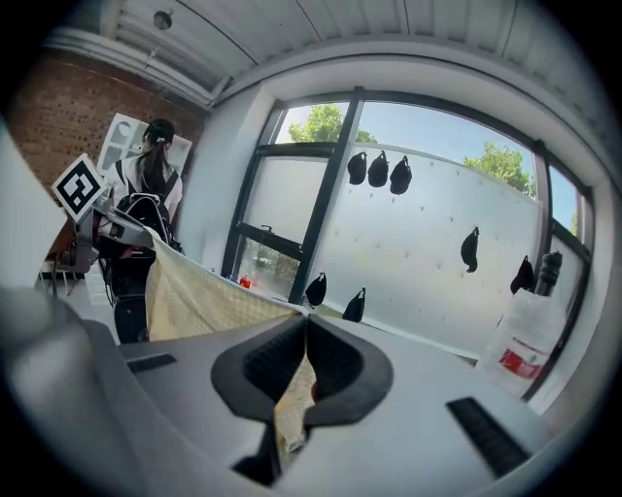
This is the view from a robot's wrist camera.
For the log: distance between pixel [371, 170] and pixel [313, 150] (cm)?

About 48.6 centimeters.

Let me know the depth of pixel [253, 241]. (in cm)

About 144.3 centimeters.

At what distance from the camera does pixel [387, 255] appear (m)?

About 0.884 meters.

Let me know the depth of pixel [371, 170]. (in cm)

About 89.7 centimeters.

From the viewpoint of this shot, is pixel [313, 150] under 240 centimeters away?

Yes.

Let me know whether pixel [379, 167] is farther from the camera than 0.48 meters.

Yes.

